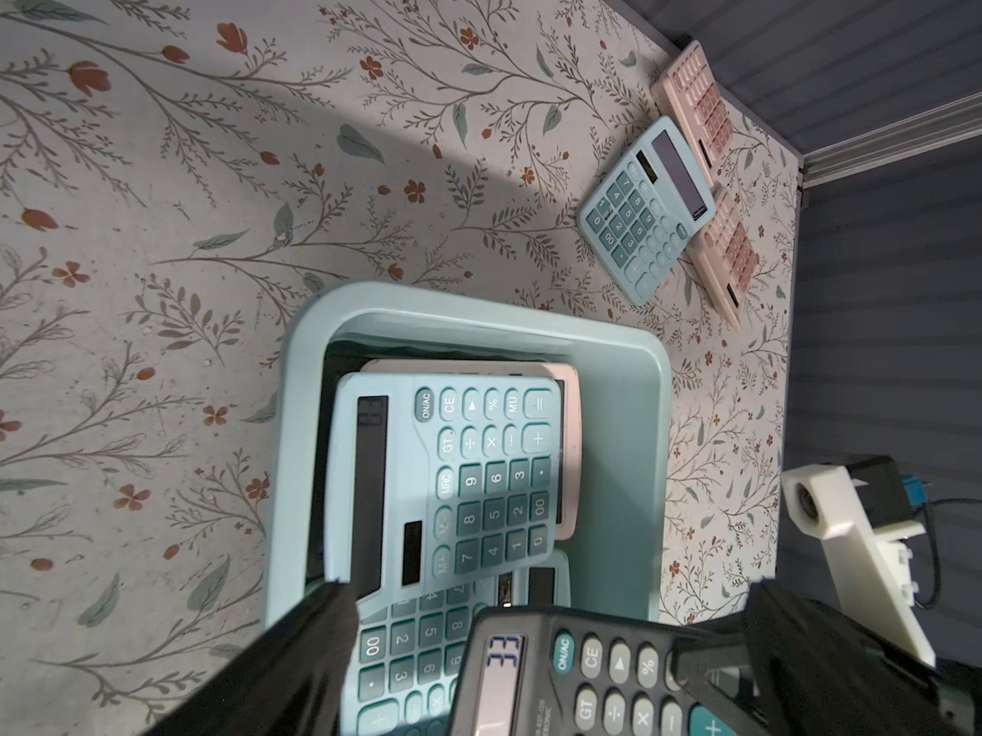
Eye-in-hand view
claw alignment to the blue calculator at pixel x=649, y=205	right 0.111 metres and up 0.034 metres
end effector approach distance the blue calculator at pixel x=649, y=205	0.393 metres
